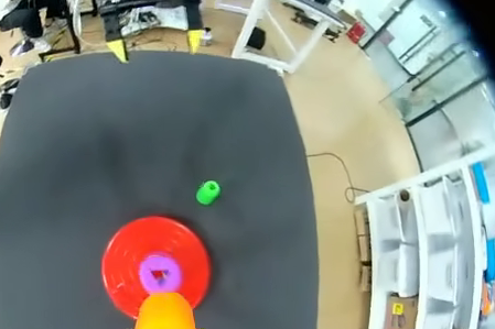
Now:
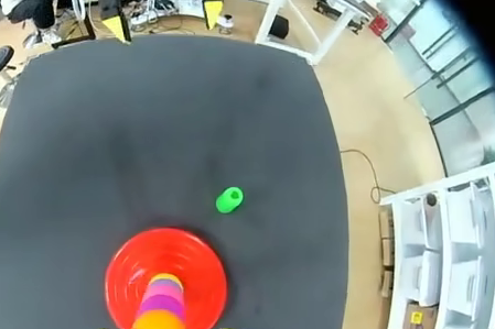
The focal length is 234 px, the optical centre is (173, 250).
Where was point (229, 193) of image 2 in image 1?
[208, 186]
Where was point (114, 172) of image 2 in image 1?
[107, 171]
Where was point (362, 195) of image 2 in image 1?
[335, 194]
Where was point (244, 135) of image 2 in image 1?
[220, 138]
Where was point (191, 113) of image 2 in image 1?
[174, 120]
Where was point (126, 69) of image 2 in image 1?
[116, 81]
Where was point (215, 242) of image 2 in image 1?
[198, 229]
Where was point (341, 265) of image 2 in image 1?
[312, 248]
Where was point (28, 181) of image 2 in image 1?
[27, 179]
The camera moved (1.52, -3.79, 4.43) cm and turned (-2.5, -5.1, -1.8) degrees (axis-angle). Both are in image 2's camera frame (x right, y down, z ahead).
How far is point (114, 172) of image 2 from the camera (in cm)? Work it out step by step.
In image 1: (107, 171)
Lens distortion: too large to triangulate
Depth ~ 33.8 cm
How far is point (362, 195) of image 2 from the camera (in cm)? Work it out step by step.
In image 1: (335, 194)
Lens distortion: too large to triangulate
Depth ~ 104.1 cm
